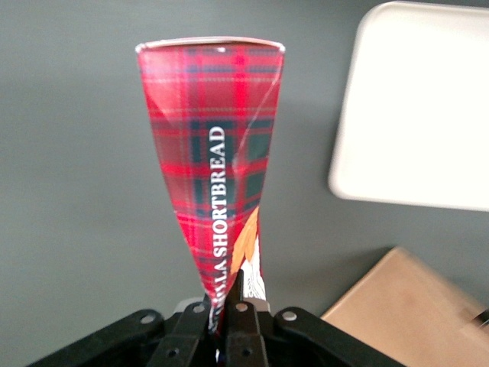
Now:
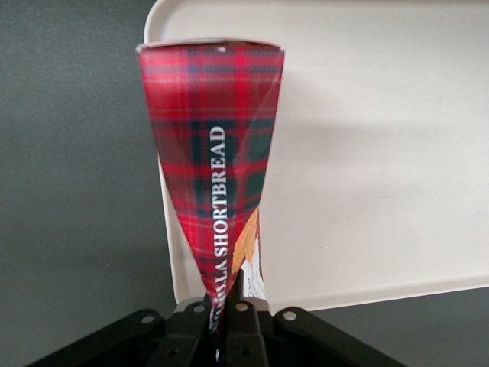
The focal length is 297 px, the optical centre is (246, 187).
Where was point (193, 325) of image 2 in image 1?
on the gripper
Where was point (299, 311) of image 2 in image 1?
on the gripper
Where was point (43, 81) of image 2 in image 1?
[298, 45]
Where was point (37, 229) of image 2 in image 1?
hidden
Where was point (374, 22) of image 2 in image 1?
out of view
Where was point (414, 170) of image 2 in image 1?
out of view
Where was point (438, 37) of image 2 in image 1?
out of view
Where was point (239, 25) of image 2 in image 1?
[409, 25]
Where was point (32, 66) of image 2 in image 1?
[296, 37]
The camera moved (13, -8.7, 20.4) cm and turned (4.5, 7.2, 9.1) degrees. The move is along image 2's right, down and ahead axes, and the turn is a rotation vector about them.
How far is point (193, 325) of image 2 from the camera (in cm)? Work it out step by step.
Match in image 1: it moves with the camera, so can't triangulate
Depth by eye ≈ 10.4 cm
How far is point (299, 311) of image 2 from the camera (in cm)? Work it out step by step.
Match in image 1: it moves with the camera, so can't triangulate
Depth by eye ≈ 11.0 cm
